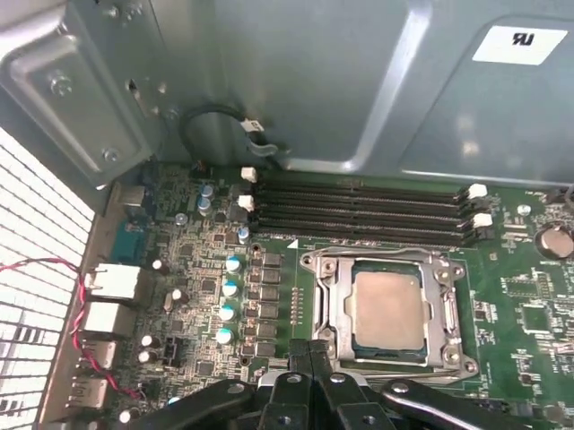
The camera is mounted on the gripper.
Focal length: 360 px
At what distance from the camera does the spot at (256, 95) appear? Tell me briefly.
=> In camera coordinates, the spot at (256, 95) has a depth of 187 millimeters.
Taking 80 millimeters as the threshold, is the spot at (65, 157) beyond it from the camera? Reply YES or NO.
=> YES
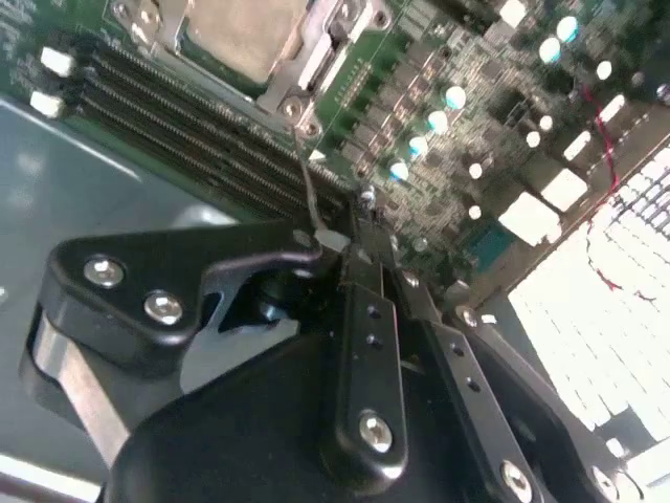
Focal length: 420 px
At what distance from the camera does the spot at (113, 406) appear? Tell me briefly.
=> In camera coordinates, the spot at (113, 406) has a depth of 62 millimeters.
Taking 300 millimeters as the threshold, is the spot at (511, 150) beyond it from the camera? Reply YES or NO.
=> NO
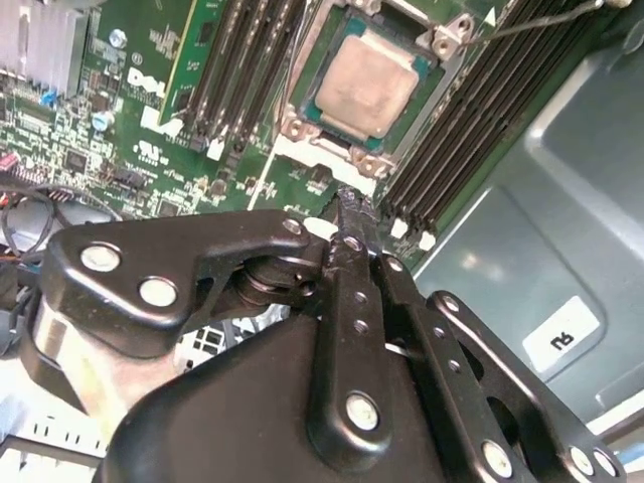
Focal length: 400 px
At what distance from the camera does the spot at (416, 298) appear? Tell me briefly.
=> In camera coordinates, the spot at (416, 298) has a depth of 115 millimeters.
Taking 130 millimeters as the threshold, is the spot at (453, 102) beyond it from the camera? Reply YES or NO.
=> YES
